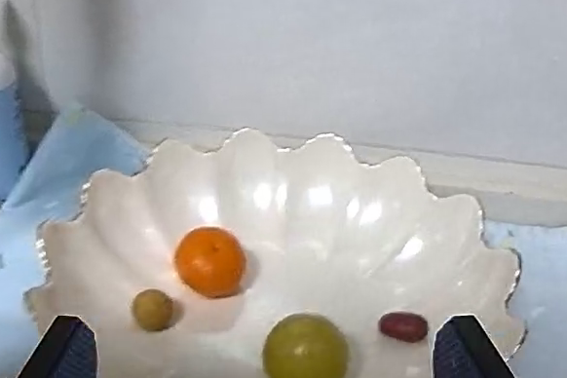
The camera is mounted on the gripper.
Is the orange @ [209, 261] wider than 2.3 centimeters in width? Write 1 for yes and 0 for no.
Answer: 1
Taking the orange @ [209, 261] as the fixed target, in which direction, right or left, must the scalloped bowl @ [345, 239] travel within the frame?
Answer: Left
Relative to where the large green round fruit @ [307, 349] is in the frame, is the orange @ [209, 261] up or down?
Answer: Up
When the orange @ [209, 261] is moved to the large green round fruit @ [307, 349], does it go right or left in the photo?
Answer: Right
vertically in the picture, does the large green round fruit @ [307, 349] go down or up to reach the scalloped bowl @ [345, 239]?
Answer: Up
